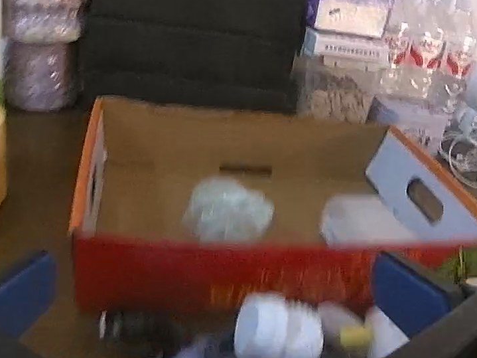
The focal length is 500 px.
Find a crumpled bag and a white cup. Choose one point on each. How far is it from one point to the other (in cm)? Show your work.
Crumpled bag: at (229, 211), depth ≈ 37.1 cm
White cup: at (279, 331), depth ≈ 25.7 cm
Offset in the image plane ≈ 5.6 cm
Depth offset = 37.1 − 25.7 = 11.4 cm
Straight-line distance = √(offset in the image plane² + depth offset²) = √(5.6² + 11.4²) = 12.7 cm
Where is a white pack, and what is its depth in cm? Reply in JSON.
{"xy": [359, 221], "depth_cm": 40.9}
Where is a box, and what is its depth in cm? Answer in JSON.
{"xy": [272, 274], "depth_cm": 31.6}
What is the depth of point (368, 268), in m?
0.327
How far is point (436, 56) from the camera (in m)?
0.702
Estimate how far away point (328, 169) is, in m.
0.561
